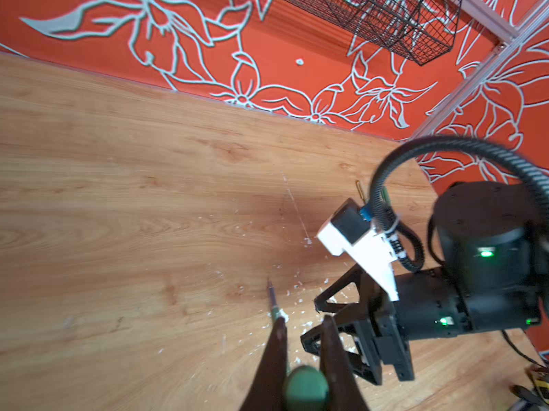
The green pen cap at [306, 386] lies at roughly 6.3 centimetres from the camera.
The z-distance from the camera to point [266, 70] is 56.5 centimetres.
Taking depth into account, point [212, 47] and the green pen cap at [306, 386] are 59.6 centimetres apart.
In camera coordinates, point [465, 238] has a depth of 15.1 centimetres.
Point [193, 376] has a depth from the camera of 29.6 centimetres.
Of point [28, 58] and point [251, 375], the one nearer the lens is point [251, 375].
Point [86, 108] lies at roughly 45.1 centimetres from the camera.
